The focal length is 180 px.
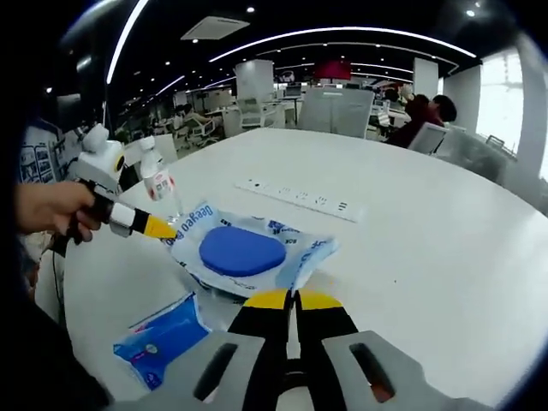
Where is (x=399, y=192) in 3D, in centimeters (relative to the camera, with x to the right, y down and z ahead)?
(26.8, -4.3, 38.6)

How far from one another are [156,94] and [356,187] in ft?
20.873

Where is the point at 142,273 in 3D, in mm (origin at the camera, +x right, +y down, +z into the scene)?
(-251, 108, 217)

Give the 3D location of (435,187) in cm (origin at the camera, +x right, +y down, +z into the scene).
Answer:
(42.9, -6.7, 40.6)

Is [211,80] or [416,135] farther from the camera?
[211,80]

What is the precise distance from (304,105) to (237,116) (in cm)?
310.8

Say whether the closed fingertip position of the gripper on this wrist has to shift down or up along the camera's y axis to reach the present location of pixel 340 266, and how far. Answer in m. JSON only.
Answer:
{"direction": "down", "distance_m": 0.023}

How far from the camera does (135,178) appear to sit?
1.414 m

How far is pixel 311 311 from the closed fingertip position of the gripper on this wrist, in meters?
0.046

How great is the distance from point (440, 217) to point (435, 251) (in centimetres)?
11.8

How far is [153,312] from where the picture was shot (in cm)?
16.6

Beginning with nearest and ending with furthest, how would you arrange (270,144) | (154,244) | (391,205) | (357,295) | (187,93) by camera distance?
(357,295)
(154,244)
(391,205)
(270,144)
(187,93)

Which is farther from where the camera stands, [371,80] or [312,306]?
[371,80]

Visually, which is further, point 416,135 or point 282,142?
point 416,135

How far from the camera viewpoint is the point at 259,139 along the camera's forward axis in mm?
809

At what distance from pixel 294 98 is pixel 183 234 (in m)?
3.854

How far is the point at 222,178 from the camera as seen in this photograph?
47.7 cm

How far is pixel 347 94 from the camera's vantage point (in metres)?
0.814

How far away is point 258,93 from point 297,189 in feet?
16.072

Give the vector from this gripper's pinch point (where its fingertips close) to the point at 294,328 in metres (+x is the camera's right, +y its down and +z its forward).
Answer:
(-0.007, 0.073, 0.038)

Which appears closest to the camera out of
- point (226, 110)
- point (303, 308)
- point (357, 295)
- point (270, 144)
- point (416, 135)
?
point (303, 308)

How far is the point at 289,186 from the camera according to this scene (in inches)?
16.46

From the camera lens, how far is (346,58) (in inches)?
157.15

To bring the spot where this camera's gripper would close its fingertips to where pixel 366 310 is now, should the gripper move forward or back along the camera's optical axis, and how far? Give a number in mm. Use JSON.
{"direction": "forward", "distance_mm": 50}

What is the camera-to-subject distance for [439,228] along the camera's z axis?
10.78 inches

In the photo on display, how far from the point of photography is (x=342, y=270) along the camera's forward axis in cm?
23.0

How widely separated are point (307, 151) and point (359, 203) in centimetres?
34.8
